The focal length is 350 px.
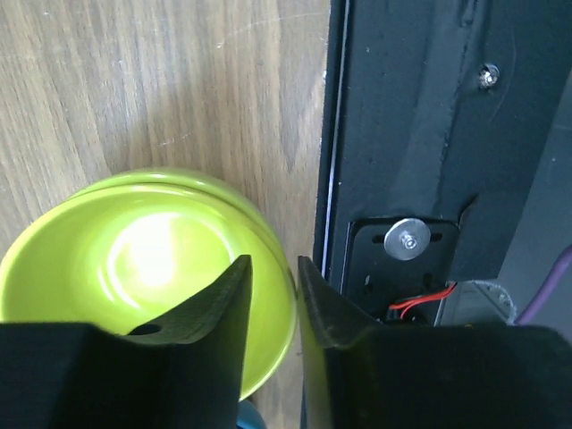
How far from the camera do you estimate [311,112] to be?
186 millimetres

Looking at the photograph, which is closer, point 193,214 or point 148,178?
point 148,178

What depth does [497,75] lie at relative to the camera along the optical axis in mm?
185

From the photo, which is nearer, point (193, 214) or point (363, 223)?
point (193, 214)

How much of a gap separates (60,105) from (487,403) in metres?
0.205

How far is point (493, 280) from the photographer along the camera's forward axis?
24.9 cm

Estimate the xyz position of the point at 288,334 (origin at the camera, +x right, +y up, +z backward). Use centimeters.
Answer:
(0.0, -5.0, -15.1)

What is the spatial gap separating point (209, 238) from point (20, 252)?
3.25 inches

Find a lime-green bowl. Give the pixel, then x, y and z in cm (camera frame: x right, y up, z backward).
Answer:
[135,259], at (-7.9, -2.1, -18.1)

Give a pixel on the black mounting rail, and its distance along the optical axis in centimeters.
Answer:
(420, 134), 19.6 centimeters

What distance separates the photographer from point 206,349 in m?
0.065

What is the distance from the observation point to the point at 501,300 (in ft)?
0.850

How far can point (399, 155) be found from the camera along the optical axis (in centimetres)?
20.1

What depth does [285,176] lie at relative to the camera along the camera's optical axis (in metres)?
0.200

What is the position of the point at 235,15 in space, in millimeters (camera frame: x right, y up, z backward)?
(-25, 95, -162)

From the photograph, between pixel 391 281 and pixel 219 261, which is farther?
pixel 391 281

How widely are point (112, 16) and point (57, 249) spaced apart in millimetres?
107

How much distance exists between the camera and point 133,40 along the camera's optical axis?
0.532 feet

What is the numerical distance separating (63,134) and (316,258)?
6.27 inches
